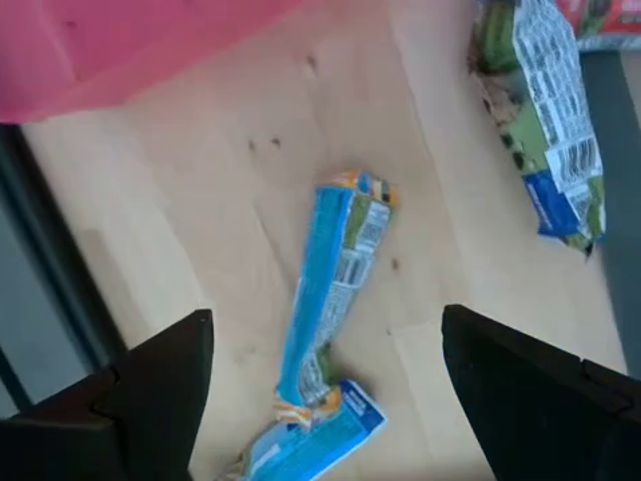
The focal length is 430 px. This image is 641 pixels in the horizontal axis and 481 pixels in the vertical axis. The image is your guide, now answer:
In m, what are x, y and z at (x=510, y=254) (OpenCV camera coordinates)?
(0.095, 0.007, 0.225)

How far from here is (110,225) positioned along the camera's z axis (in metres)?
0.243

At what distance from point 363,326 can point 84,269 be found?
0.556ft

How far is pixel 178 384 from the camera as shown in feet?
0.256

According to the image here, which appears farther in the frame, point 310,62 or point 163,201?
point 163,201

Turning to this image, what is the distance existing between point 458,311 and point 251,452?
0.208m

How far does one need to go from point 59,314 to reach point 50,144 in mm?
99

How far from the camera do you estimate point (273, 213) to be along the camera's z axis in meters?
0.232

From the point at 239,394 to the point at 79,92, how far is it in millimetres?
188

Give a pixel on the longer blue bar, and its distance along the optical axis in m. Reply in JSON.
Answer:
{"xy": [330, 290], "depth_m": 0.213}

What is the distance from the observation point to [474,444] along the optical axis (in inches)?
9.99

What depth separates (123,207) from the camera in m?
0.239

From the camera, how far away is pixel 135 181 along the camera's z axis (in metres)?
0.235

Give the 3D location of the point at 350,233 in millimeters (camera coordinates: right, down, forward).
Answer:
(14, -3, 210)

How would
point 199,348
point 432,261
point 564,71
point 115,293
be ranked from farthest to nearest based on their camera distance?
point 115,293, point 432,261, point 564,71, point 199,348

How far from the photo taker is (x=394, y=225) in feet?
0.746

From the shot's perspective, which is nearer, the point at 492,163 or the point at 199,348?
the point at 199,348

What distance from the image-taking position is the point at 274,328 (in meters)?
0.249
